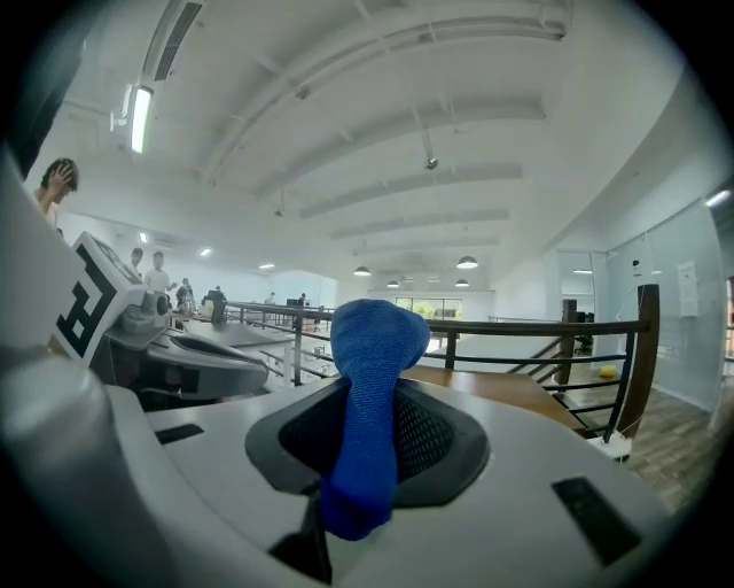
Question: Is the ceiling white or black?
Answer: It's white

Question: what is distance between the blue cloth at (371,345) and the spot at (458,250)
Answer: around 556.6 cm

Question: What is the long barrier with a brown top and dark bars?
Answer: Railing

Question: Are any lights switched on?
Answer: Yes, several are on.

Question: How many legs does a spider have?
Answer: A spider has eight legs.

